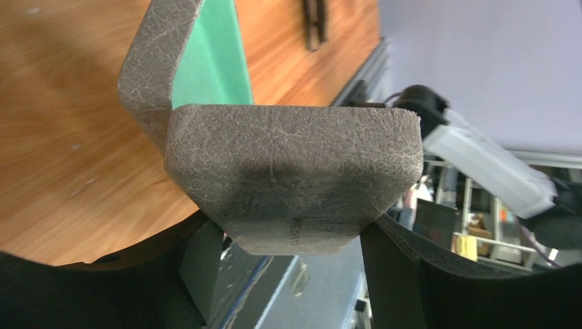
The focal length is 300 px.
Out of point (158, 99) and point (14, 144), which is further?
point (14, 144)

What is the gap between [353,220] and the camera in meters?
0.105

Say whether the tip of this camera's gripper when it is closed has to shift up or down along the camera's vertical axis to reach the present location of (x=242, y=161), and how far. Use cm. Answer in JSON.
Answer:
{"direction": "up", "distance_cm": 2.0}

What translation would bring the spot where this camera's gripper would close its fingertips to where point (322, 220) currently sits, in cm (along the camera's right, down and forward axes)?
(1.0, 0.0, -4.5)

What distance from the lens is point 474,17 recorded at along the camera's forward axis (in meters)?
0.594

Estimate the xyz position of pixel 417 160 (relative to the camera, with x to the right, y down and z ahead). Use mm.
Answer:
(27, -2, 66)

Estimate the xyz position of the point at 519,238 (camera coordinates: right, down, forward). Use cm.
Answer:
(274.8, 87.8, 359.6)

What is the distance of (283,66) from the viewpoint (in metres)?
0.328

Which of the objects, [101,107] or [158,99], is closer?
[158,99]

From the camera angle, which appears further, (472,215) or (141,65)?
(472,215)

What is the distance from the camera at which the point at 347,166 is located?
2.61 inches

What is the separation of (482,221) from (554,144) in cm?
369.2

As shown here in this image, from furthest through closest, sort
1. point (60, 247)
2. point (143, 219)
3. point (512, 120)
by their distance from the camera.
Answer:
1. point (512, 120)
2. point (143, 219)
3. point (60, 247)

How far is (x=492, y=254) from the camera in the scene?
12.229 ft

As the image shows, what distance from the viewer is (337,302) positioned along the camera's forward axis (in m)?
0.606

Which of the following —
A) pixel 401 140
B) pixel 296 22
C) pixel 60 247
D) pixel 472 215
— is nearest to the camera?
pixel 401 140

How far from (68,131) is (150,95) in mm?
115

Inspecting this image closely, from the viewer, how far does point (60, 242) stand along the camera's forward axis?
0.159m

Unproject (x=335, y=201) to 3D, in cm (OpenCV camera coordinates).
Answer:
(1.1, 1.0, 8.6)

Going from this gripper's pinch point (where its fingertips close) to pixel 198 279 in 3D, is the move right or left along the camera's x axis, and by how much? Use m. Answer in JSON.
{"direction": "left", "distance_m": 0.031}

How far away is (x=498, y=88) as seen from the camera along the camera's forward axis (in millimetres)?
653

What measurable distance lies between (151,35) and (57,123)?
10.7 centimetres

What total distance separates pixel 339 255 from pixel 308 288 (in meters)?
0.132

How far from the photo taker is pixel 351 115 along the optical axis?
69 mm

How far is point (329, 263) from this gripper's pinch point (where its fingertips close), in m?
0.414

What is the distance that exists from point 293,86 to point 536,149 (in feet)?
2.193

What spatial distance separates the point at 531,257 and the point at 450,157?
415.4 centimetres
